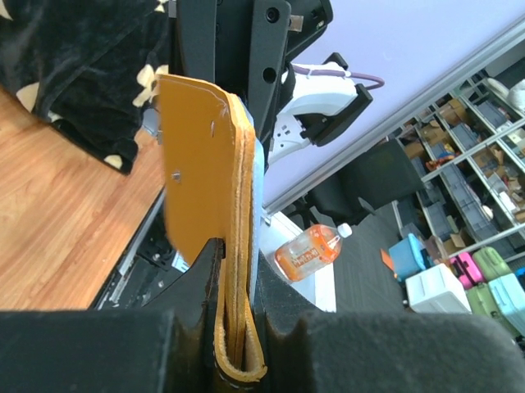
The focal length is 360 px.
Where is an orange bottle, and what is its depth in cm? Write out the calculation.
Pixel: (308, 253)
Opposite edges: (304, 231), (326, 264)
Size in the image = sqrt((326 - 304)**2 + (264 - 231)**2) = 40 px
Actual size ~ 9.3 cm
Distance = focal length * actual size / size in the image = 360 * 9.3 / 40 = 83.7 cm
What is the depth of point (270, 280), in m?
0.098
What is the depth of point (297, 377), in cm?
3.7
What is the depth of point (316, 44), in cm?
73.9
